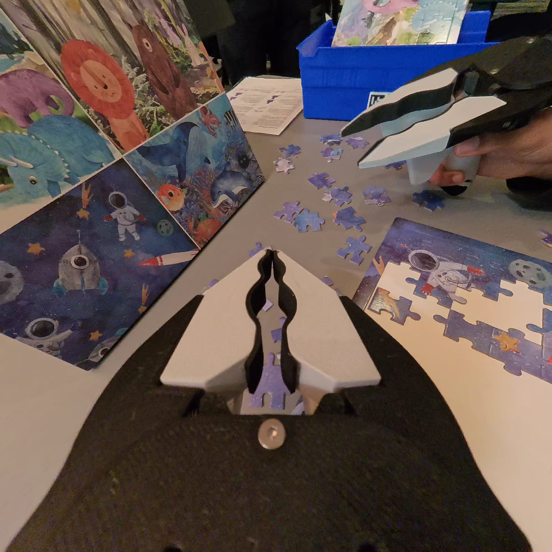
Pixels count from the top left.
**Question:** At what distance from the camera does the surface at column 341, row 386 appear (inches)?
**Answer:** I'd estimate 2.5 in.

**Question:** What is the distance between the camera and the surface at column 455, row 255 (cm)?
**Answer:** I'd say 23.7 cm.

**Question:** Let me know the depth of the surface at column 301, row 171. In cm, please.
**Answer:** I'd say 34.9 cm.

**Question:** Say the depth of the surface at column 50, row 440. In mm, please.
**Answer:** The camera is 172 mm from the surface at column 50, row 440.

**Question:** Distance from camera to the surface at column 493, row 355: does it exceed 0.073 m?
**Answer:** yes

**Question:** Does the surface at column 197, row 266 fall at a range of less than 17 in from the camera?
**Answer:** yes

